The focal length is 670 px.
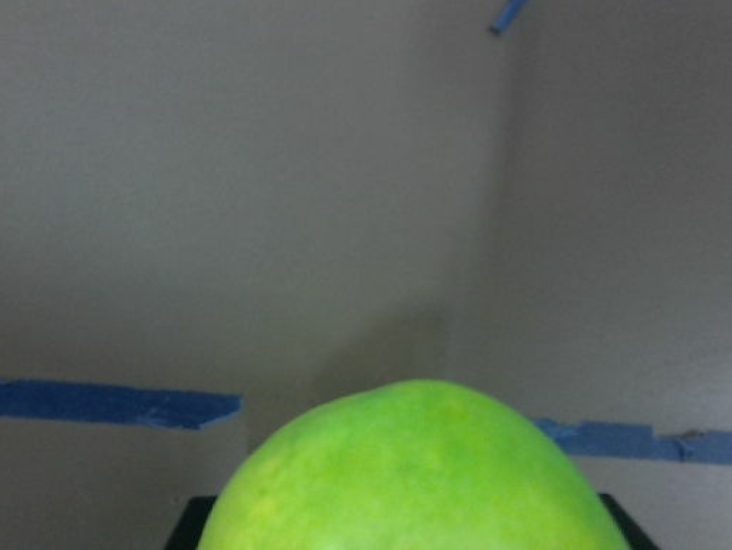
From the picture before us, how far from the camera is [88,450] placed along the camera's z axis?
0.534 ft

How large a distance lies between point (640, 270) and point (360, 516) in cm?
10.2

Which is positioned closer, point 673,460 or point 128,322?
point 128,322

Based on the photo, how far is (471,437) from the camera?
13.3 centimetres

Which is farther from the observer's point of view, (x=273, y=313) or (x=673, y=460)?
(x=673, y=460)

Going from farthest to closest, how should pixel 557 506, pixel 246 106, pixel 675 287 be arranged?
pixel 675 287, pixel 246 106, pixel 557 506

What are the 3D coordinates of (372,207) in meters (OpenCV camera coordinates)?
(0.002, -0.016, 0.161)

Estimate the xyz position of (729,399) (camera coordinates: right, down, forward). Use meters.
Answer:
(0.100, 0.034, 0.185)

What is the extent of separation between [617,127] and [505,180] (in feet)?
0.10

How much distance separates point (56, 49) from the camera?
5.69 inches

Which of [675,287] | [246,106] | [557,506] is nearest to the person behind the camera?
[557,506]

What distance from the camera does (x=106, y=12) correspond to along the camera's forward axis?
145 millimetres

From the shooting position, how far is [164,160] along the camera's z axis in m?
0.15

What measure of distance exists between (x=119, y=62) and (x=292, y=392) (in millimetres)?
88

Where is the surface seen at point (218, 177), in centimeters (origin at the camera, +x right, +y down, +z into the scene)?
(-3.4, -2.3, 15.5)

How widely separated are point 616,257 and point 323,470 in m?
0.10

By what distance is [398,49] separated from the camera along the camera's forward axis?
0.15 m

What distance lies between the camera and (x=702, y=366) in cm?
18.2

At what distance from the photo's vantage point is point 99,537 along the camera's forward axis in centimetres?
16.8

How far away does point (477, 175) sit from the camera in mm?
163

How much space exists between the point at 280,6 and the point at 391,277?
68 mm

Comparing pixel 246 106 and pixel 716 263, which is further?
pixel 716 263
